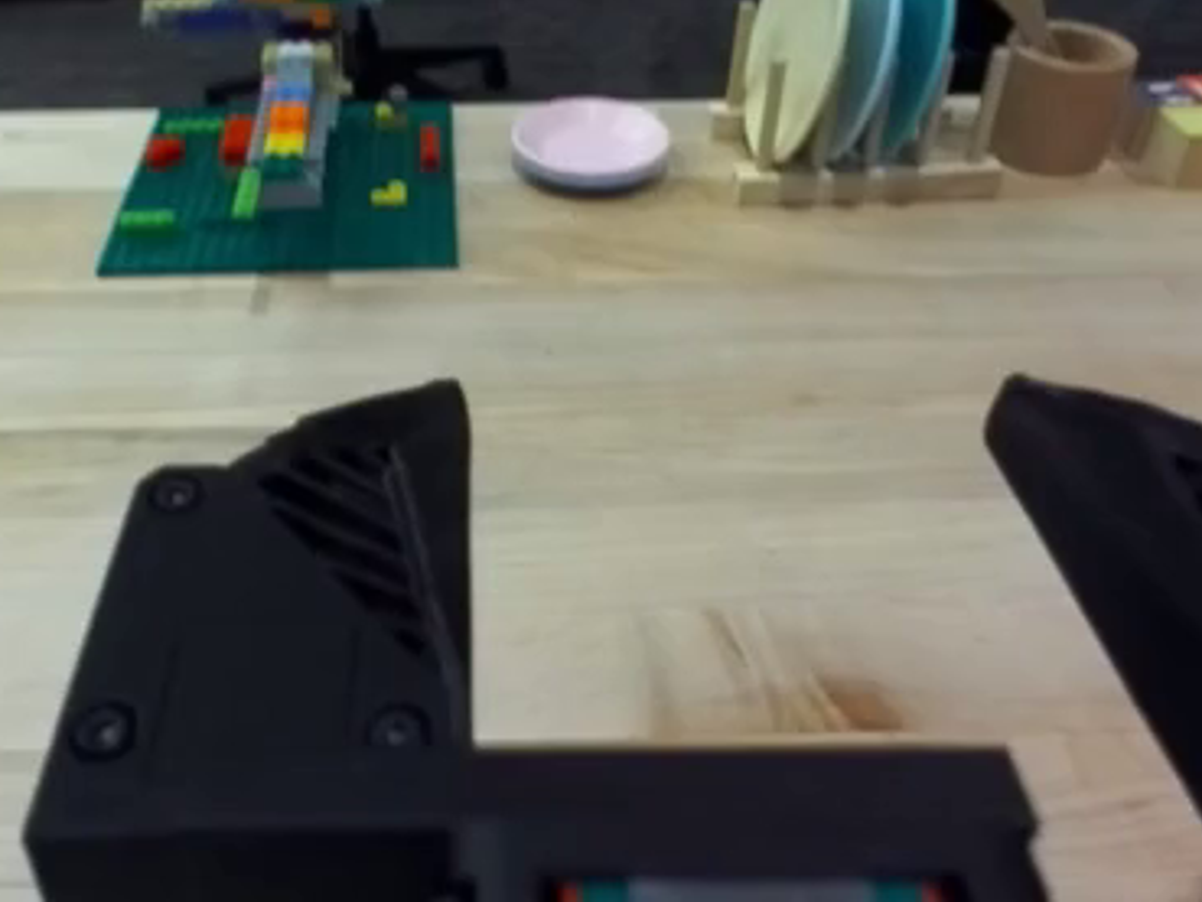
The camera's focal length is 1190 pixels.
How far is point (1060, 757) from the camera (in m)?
0.328
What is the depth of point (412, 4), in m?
3.087
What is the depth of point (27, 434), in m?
0.443
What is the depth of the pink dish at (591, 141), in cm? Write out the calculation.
Real size ≈ 7.8 cm
Edge pixels: (513, 144), (669, 144)
Size in pixels = 669 - 513 = 156 px
Distance from the camera = focal length · real size / size in pixels = 1190 · 7.8 / 156 = 59.5 cm
